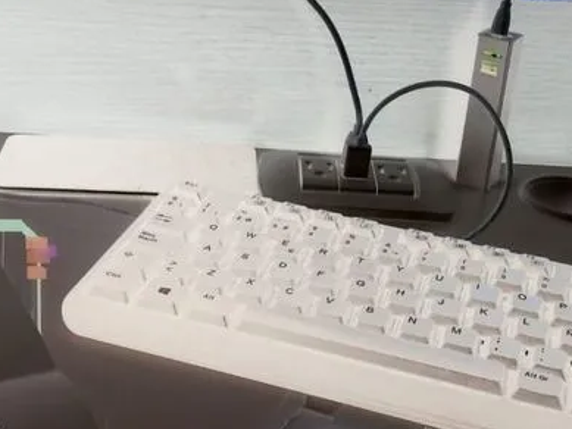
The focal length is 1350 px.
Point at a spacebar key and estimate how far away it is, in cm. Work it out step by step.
Position in the image: (381, 351)
Edge pixels: (246, 319), (505, 381)
Span in pixels = sqrt((505 - 246)^2 + (381 - 319)^2) = 266 px
True span ≈ 10.4 cm
Distance = focal length * true span / span in pixels = 1350 * 10.4 / 266 = 52.8 cm
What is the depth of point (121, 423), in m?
0.517
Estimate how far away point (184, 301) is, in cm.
55.2
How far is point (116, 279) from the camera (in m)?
0.565
